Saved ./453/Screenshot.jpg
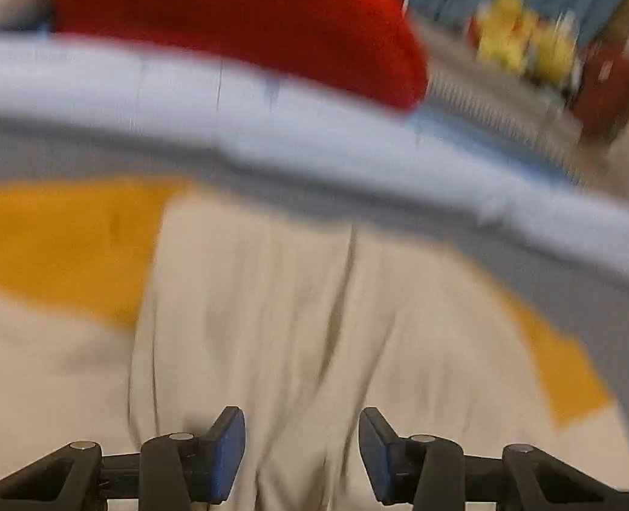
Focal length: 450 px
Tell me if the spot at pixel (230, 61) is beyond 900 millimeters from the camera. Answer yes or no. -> no
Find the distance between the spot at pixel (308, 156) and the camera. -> 463 millimeters
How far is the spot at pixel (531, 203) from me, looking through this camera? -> 648 millimeters
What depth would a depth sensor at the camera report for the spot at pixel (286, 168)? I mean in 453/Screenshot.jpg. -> 441 millimeters
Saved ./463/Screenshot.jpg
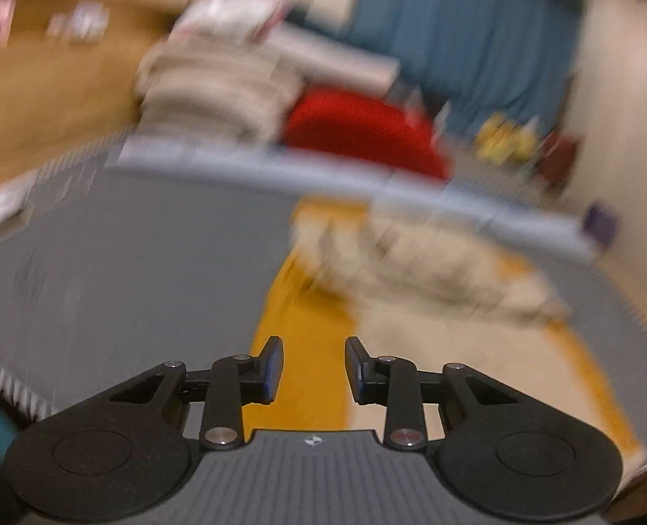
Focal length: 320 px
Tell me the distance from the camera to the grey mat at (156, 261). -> 458 millimeters
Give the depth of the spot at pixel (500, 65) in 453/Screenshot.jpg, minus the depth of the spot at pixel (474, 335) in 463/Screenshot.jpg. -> 601 millimeters
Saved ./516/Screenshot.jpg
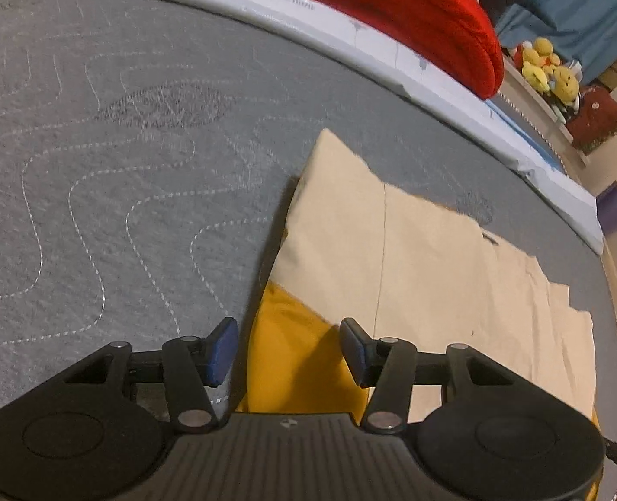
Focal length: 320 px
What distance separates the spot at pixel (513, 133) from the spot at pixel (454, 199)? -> 517 millimeters
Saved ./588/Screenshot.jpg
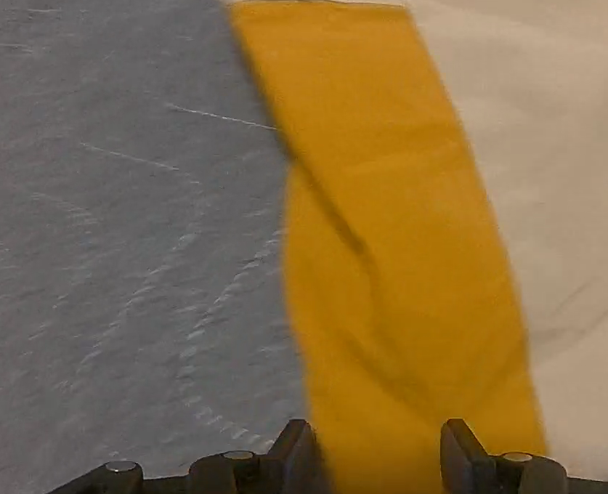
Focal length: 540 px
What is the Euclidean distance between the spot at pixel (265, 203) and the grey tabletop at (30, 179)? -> 140 millimeters
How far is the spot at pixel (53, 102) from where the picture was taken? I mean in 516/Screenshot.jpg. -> 205 millimeters
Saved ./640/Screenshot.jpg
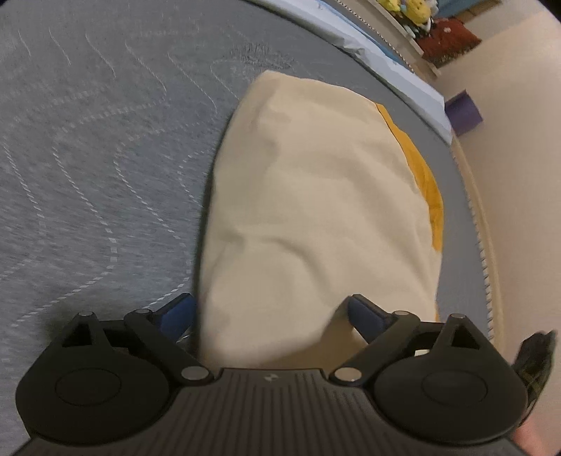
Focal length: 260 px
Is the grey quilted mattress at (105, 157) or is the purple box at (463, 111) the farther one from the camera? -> the purple box
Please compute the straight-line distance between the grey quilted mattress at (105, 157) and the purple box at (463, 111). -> 1509 millimeters
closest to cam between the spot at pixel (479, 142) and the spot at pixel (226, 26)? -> the spot at pixel (226, 26)
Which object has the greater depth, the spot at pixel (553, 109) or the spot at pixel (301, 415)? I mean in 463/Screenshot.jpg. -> the spot at pixel (553, 109)
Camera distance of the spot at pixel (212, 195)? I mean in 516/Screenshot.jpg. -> 242 millimeters
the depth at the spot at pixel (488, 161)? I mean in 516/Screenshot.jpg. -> 571 millimeters
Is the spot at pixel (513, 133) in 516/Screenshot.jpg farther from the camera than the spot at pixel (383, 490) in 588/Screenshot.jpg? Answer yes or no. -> yes
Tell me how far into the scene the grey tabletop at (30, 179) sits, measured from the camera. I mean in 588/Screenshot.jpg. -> 262 millimeters
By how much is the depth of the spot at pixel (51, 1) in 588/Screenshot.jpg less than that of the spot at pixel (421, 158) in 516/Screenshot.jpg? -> 94 millimeters
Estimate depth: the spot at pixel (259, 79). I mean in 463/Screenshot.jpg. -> 924 millimeters
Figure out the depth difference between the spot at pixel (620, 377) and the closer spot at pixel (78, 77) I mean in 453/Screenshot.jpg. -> 66 millimeters
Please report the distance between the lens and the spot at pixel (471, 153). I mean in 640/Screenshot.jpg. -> 1053 millimeters
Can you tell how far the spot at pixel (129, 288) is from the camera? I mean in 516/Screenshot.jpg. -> 182 millimeters
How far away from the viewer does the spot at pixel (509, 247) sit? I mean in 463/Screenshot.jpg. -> 875 millimeters
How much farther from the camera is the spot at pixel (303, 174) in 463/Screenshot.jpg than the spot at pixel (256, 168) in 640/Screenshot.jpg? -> 727 millimeters
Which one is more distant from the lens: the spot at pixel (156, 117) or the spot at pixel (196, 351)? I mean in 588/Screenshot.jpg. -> the spot at pixel (156, 117)
